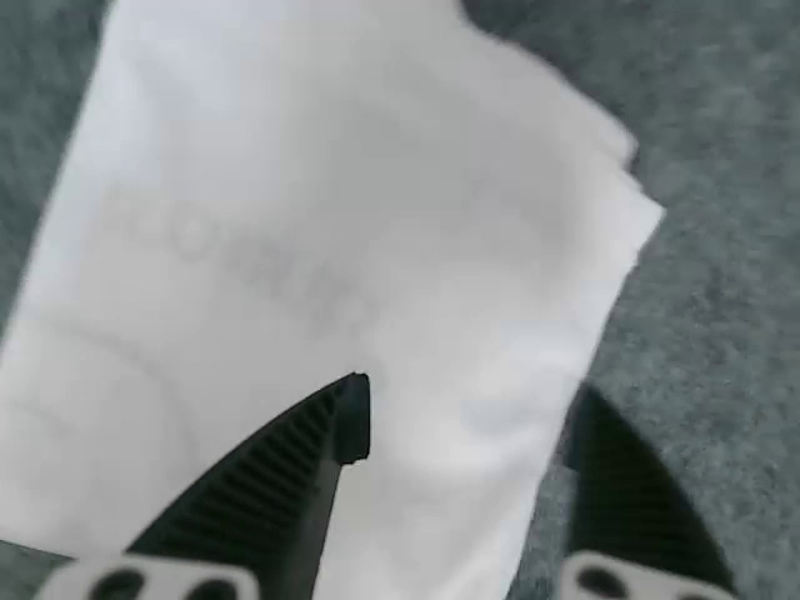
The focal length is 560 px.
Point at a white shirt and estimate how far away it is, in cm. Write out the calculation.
Location: (311, 213)
Edge pixels: (45, 210), (579, 384)
Size in the image = sqrt((579 - 45)^2 + (384 - 210)^2) = 562 px
Physical size: about 16.0 cm
Distance = focal length * physical size / size in the image = 560 * 16.0 / 562 = 15.9 cm
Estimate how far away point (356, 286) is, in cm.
16.3
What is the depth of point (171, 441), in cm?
16.0
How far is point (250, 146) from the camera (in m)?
0.154
